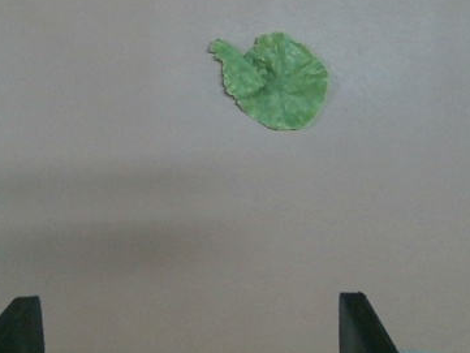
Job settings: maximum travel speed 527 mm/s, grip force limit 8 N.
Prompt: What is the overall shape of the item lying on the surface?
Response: Roughly round, with a protruding lobe

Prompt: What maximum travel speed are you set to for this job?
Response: 527 mm/s

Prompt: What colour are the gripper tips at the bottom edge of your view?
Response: The gripper tips are black.

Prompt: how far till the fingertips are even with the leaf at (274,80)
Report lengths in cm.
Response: The remaining forward travel before the fingers are even with the leaf at (274,80) is 43.3 centimetres.

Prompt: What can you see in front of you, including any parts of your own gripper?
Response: A leaf-like piece, a plain surface and two dark gripper tips

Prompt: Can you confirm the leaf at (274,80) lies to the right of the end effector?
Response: yep

